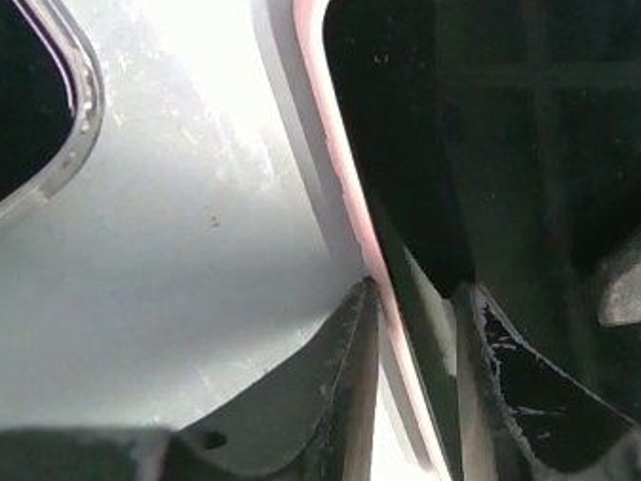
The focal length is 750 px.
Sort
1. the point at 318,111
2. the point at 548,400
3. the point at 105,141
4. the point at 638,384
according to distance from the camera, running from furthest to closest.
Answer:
the point at 638,384 > the point at 318,111 > the point at 105,141 > the point at 548,400

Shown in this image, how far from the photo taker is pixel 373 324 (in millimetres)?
131

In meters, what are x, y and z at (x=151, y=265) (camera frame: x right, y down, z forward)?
(-0.026, 0.004, 0.123)

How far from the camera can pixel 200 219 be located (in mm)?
125

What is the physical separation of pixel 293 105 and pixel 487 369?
58mm

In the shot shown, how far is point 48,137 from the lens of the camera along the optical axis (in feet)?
0.316

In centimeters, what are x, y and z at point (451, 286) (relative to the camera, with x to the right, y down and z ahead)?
(2.6, 0.9, 14.5)

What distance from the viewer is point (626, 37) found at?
0.394 feet

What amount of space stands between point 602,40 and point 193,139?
0.070m

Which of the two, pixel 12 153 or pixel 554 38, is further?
pixel 554 38

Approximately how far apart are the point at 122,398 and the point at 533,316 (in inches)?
3.18

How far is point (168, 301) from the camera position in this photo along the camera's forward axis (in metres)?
0.127

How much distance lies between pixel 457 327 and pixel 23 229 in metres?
0.068

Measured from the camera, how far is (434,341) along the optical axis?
0.154 meters

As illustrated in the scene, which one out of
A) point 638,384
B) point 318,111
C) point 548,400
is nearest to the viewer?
point 548,400

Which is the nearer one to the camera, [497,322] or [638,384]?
[497,322]

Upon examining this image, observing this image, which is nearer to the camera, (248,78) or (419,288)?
(248,78)

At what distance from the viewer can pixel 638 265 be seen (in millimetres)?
137

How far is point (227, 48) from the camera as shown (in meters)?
0.117

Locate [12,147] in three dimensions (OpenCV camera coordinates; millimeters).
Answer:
(-37, -11, 95)

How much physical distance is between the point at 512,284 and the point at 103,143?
0.267ft

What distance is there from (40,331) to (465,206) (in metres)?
0.073

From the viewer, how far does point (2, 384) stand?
0.115 metres
